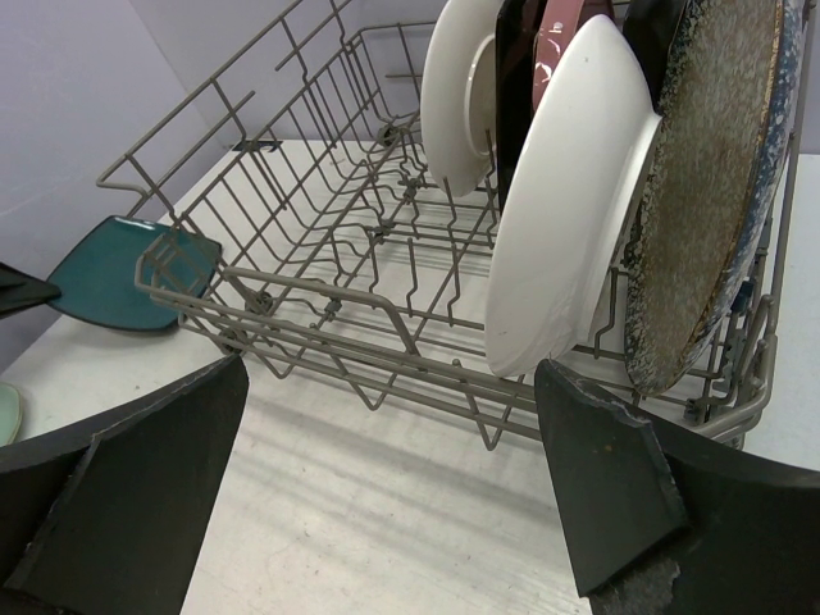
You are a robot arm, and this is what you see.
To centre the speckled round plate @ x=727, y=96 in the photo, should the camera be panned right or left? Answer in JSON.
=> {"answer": "right"}
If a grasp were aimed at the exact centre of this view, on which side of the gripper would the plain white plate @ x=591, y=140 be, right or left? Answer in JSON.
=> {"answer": "right"}
